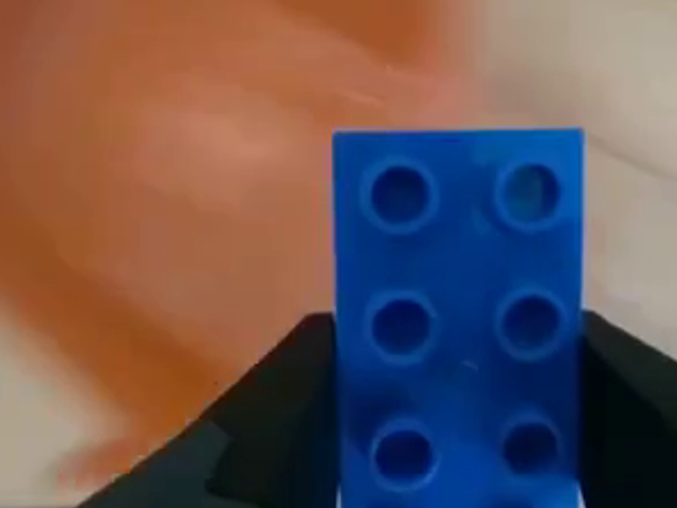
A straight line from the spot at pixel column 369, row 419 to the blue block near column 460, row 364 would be 0.5 in long.
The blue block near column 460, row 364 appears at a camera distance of 3.5 in.
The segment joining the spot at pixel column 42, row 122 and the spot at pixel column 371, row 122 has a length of 6.8 in.
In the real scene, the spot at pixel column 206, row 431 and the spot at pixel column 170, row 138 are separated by 11.5 in, point to point.
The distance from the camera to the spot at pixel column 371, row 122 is 12.0 in.
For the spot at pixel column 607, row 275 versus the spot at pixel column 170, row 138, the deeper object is the spot at pixel column 170, row 138.
